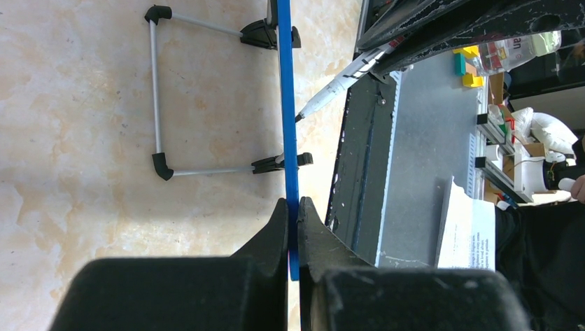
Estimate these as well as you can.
**Question:** How far is the spot at pixel (x=405, y=147) from where the picture was taken?
**Answer:** I'd say 55.4 cm.

**Question:** Find the distance between the spot at pixel (x=213, y=306) and the camera.
**Answer:** Around 3.1 cm.

**Question:** Under 9 cm from the camera, the spot at pixel (x=9, y=202)? Write 1 for yes and 0 for no.
**Answer:** 0

**Question:** Quick one: depth of the spot at pixel (x=269, y=150)?
**Answer:** It's about 35.5 cm away.

**Question:** For this image, determine the depth of the spot at pixel (x=145, y=242).
**Answer:** 26.2 cm from the camera.

**Question:** What's the distance from my viewpoint to the spot at pixel (x=526, y=166)?
**Answer:** The spot at pixel (x=526, y=166) sits about 97.2 cm away.

